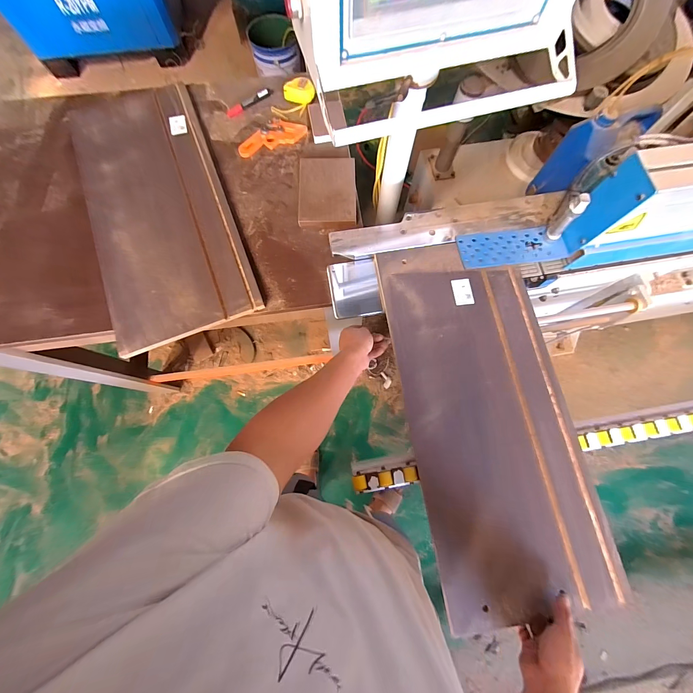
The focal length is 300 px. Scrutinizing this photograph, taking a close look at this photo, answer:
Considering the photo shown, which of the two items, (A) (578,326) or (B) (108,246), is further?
(A) (578,326)

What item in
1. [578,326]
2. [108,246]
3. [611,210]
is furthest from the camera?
[578,326]

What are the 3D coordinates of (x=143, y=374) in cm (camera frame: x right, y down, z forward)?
(-91.2, 12.4, 132.7)

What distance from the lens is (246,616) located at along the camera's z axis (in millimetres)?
195

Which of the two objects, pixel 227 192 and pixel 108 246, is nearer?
pixel 108 246

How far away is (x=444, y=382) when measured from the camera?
0.597 metres

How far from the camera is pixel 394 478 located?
57.0 cm

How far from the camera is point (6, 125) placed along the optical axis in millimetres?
819

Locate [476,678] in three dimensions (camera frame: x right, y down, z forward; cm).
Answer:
(52.4, 133.9, 119.1)

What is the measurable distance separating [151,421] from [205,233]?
1118 mm

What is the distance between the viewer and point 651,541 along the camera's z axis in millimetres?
1327

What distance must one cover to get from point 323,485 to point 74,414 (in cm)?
125.6

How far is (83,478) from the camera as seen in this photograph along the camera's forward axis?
1384 millimetres

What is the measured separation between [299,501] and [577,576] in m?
0.505

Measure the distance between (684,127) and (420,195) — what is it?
2.488 feet

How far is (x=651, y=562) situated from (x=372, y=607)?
1.786 m

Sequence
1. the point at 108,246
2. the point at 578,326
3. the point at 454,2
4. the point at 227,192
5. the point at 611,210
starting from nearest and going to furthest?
the point at 454,2
the point at 611,210
the point at 108,246
the point at 227,192
the point at 578,326

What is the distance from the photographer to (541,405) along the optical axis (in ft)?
1.941

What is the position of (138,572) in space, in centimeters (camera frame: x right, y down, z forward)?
(-12.9, 14.0, 18.3)

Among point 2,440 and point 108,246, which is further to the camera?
point 2,440

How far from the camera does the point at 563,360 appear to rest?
4.918ft

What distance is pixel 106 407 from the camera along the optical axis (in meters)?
1.444

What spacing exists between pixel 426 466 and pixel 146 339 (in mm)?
626
